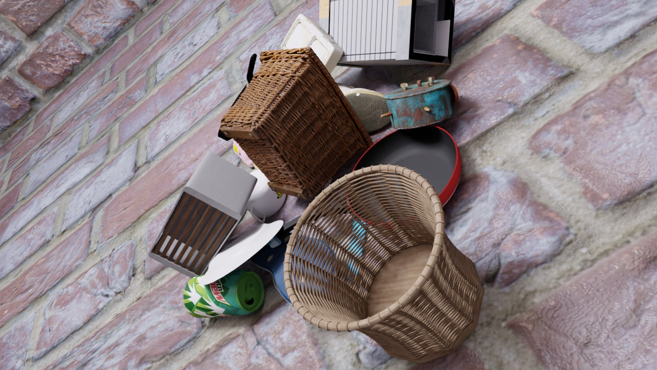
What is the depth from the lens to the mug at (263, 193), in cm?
101.9
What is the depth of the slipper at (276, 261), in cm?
85.7
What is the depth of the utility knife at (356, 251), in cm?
81.9
